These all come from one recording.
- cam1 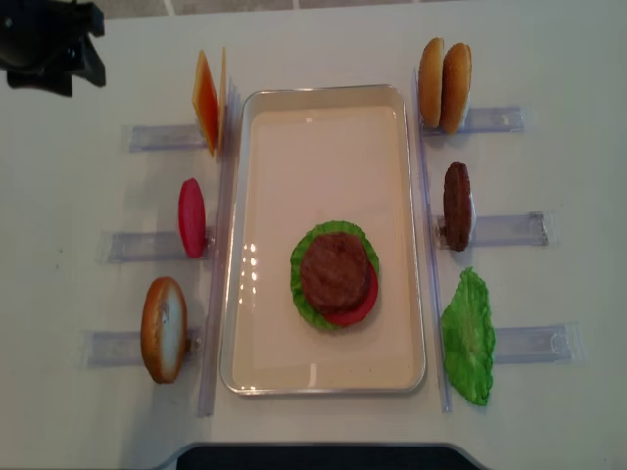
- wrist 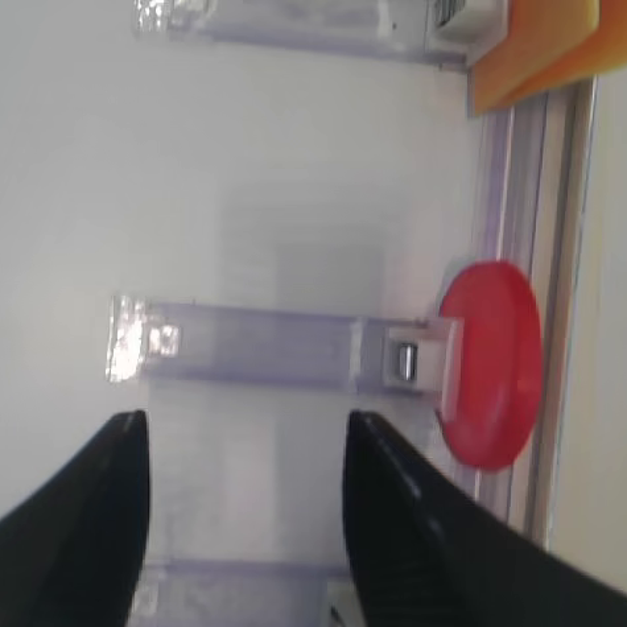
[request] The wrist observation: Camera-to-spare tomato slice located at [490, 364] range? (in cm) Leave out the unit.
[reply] 23.9
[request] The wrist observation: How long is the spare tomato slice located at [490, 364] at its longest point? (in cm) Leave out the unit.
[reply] 7.9
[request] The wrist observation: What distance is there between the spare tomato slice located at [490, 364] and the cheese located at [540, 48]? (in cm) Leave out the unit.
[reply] 11.6
